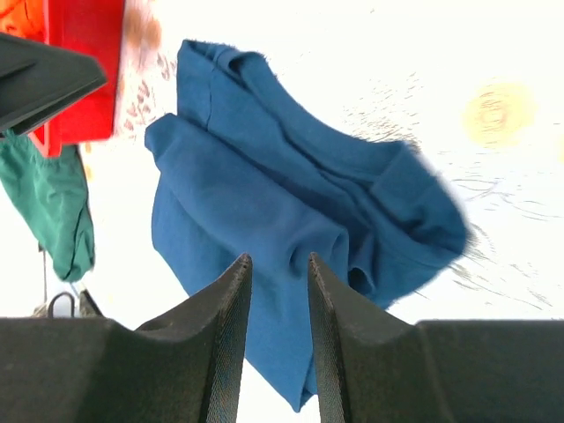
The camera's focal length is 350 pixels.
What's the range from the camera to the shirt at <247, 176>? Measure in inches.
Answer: It's roughly 9.8 inches from the lens.
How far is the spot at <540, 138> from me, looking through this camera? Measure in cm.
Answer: Roughly 16.0 centimeters from the viewpoint.
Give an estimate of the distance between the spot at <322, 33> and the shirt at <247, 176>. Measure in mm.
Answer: Around 107 millimeters, point to point.
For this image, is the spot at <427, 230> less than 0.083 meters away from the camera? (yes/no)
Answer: no
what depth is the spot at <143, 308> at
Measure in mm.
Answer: It's roughly 482 millimeters from the lens.
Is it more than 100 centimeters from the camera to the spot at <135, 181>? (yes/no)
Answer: no
